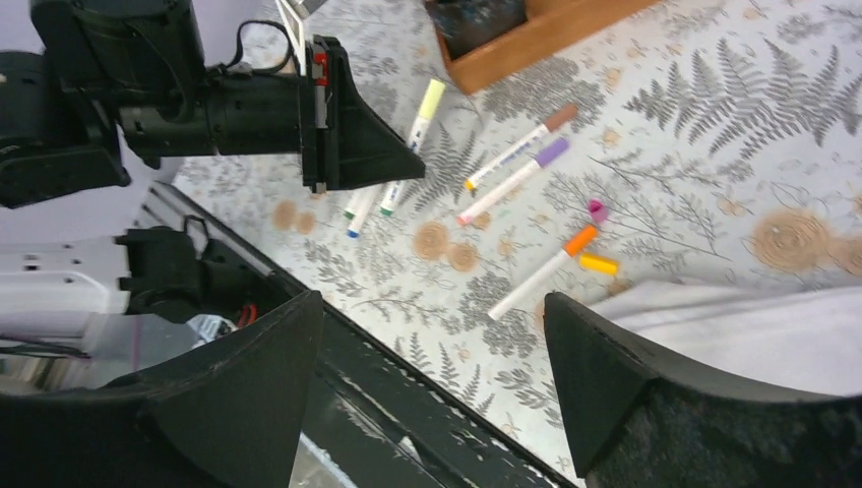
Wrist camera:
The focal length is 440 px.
Question: left or right: which way does the white cloth at [782, 340] go to reach the orange cap at [585, 236]?
A: left B: right
Answer: A

Question: Which horizontal direction should the yellow cap at [597, 263] be moved so that it is in the centre of the image, not off to one side?
A: left B: right
Answer: A

Question: For reaching the yellow cap at [597, 263], does the white cloth at [782, 340] go up or down in the picture?
A: up B: down
Answer: A

Question: Regarding the picture, is the white cloth at [782, 340] down or up from the orange cap at [585, 236]?
A: up B: down
Answer: B

Question: Would advancing the gripper 9.1 cm along its pointing direction carry the fingertips beyond the point level with the white cloth at [782, 340]?
A: Yes B: No
Answer: A

